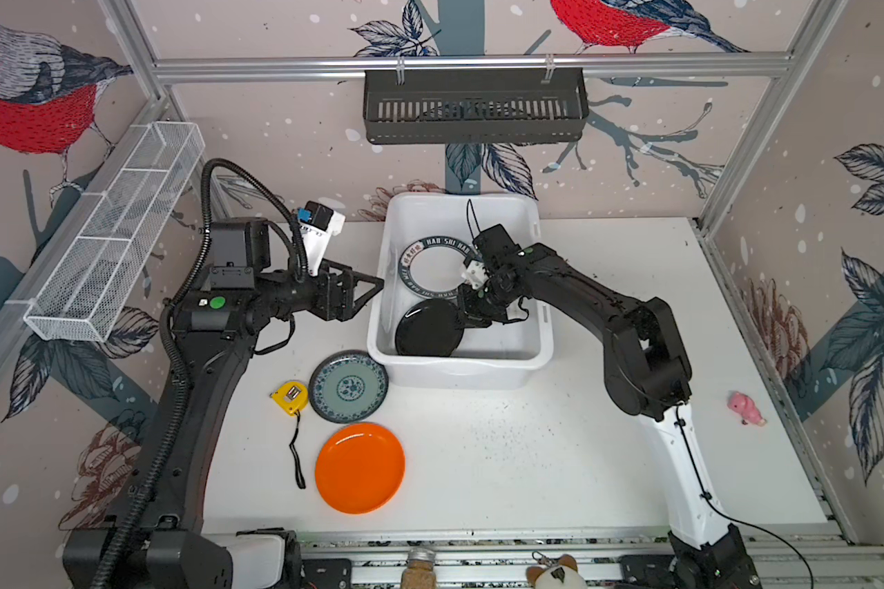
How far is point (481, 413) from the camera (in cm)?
92.6
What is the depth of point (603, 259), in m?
1.170
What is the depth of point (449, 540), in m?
0.814
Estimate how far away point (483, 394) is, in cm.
94.8
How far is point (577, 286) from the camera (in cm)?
70.3
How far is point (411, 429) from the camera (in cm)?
91.1
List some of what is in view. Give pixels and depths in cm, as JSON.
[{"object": "glass spice jar", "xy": [420, 572], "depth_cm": 72.1}, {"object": "pink toy pig", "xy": [743, 405], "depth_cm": 90.5}, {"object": "orange plastic plate", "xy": [359, 468], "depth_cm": 84.8}]
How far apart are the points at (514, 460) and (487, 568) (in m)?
0.171
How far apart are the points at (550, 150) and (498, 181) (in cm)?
14.1
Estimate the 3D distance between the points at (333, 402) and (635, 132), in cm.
84.5
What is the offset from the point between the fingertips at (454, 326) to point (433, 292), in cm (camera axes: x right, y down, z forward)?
-4.3, -6.4, 6.7
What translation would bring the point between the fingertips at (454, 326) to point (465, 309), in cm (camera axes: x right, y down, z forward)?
1.9, -4.3, -10.3
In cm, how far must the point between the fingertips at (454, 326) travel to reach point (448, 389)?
12.6
